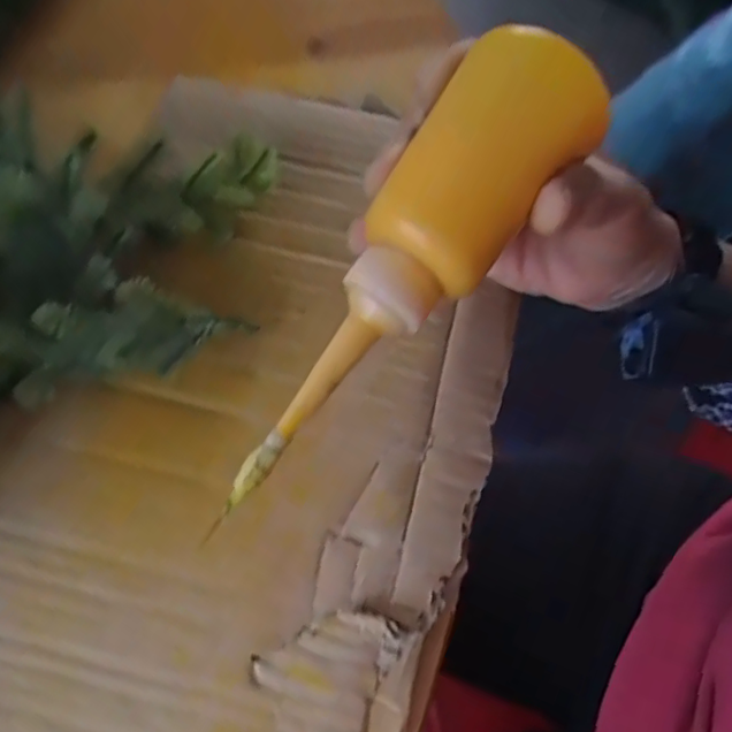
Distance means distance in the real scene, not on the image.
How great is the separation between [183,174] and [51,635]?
20.3 cm

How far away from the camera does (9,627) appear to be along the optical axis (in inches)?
10.29

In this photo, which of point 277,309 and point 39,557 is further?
point 277,309

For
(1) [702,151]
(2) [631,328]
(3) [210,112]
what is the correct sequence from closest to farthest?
1. (2) [631,328]
2. (3) [210,112]
3. (1) [702,151]

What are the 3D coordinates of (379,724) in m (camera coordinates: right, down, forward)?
(0.005, 0.137, 0.255)

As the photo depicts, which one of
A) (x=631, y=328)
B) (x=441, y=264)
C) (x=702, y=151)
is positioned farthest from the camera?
(x=702, y=151)

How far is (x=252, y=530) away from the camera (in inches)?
10.88

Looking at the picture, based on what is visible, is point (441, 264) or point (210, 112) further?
point (210, 112)

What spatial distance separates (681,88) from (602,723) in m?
0.52

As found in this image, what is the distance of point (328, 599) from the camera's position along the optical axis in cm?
26.7

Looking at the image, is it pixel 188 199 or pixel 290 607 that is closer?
pixel 290 607

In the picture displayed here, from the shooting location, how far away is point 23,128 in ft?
1.01

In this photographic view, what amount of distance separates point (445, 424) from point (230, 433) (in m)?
0.09

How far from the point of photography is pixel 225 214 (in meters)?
0.31

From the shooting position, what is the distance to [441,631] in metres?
0.27

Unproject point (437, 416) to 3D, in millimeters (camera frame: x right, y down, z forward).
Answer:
(31, 22, 289)

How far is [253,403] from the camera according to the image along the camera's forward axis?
293mm

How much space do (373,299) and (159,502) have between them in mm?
134

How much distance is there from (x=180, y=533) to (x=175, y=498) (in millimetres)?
14

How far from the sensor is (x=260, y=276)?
1.024ft

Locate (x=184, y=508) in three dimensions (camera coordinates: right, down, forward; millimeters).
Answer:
(-75, 59, 277)

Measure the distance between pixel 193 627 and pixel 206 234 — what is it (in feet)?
0.56

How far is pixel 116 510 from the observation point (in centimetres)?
27.6
